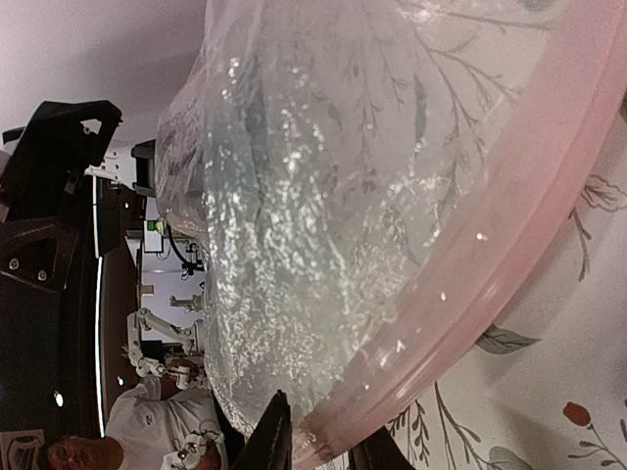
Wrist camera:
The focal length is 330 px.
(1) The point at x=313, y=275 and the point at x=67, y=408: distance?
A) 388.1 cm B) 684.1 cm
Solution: A) 388.1 cm
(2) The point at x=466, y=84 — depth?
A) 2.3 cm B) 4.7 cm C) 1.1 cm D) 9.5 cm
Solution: D) 9.5 cm
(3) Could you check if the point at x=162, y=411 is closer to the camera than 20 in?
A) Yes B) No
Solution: B) No
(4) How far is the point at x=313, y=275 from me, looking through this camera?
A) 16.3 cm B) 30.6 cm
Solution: A) 16.3 cm
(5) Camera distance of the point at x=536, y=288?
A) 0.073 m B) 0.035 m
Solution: A) 0.073 m
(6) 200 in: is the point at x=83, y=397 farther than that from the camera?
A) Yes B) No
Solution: B) No
